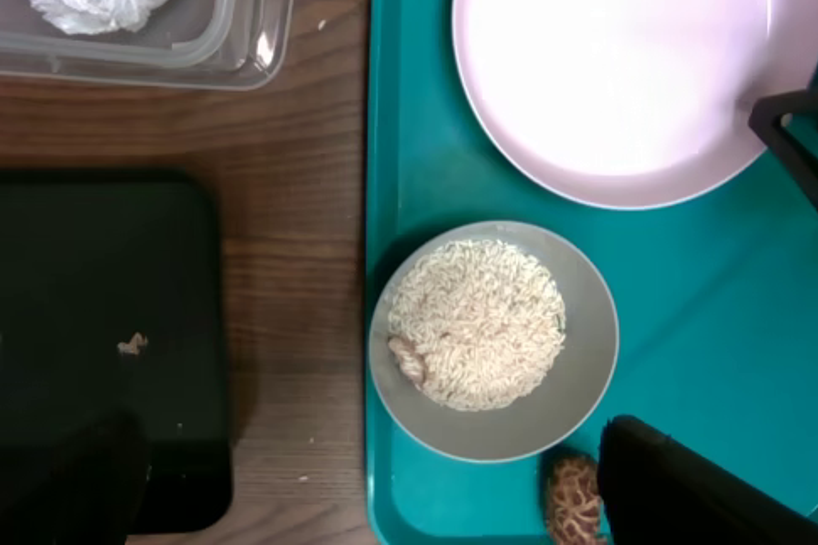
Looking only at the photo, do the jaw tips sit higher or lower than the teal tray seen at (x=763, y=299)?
Lower
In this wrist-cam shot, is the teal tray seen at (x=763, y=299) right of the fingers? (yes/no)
Yes
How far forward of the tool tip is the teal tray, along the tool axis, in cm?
20 centimeters
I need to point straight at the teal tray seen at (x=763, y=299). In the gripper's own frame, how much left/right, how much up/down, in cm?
Right 22 centimeters, then down 9 centimeters
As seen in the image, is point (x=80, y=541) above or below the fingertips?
Below
